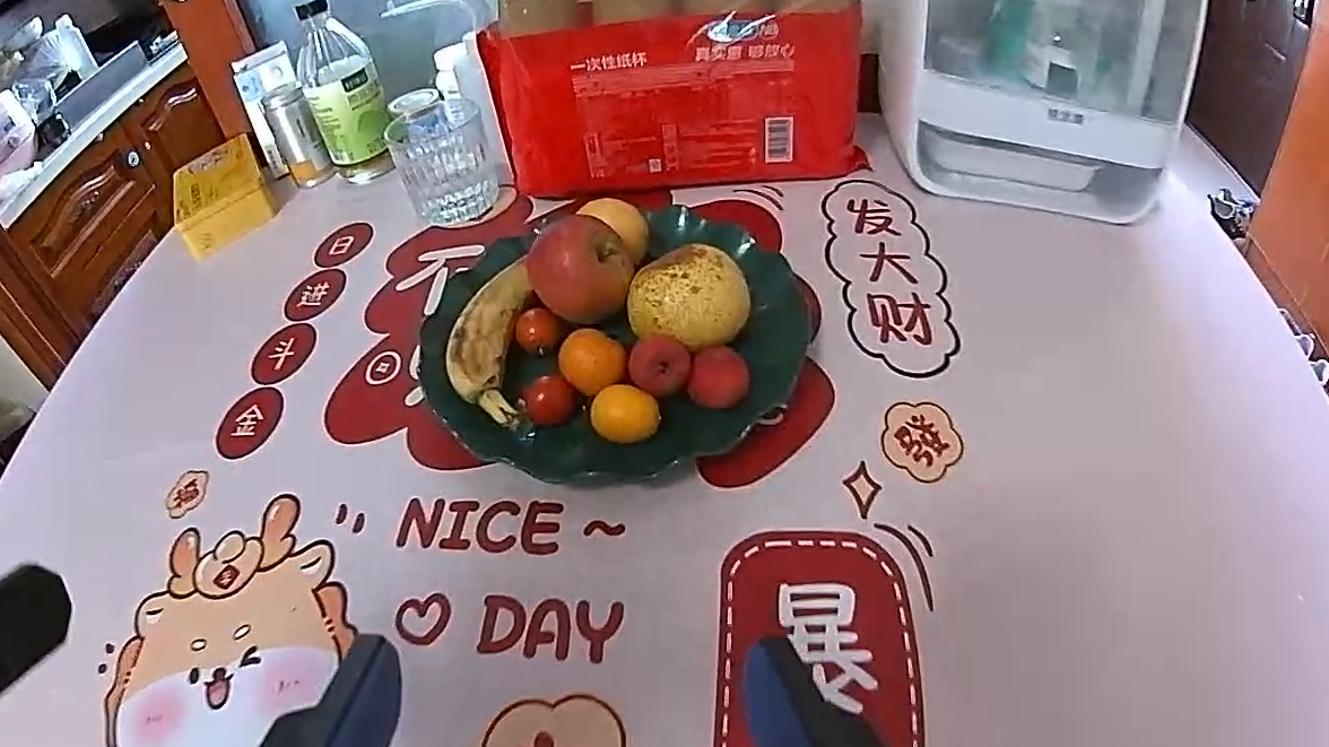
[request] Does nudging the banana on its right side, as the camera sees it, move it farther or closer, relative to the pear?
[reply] Farther
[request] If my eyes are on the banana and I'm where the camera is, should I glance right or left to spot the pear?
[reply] Right
